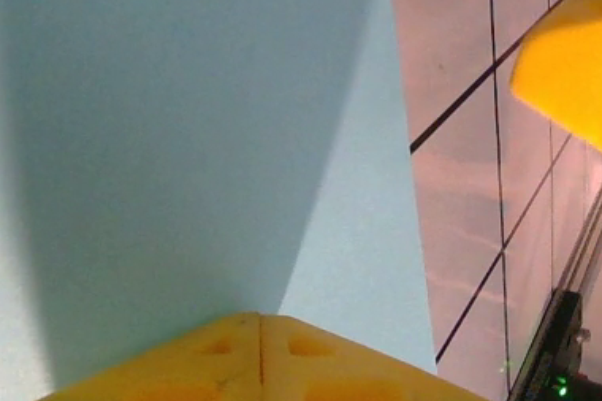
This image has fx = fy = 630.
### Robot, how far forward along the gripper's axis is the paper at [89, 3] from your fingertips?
Roughly 40 mm ahead of the tips.

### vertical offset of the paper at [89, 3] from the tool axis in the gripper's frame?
You'd move 41 mm up.

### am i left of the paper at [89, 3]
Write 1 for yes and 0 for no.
0

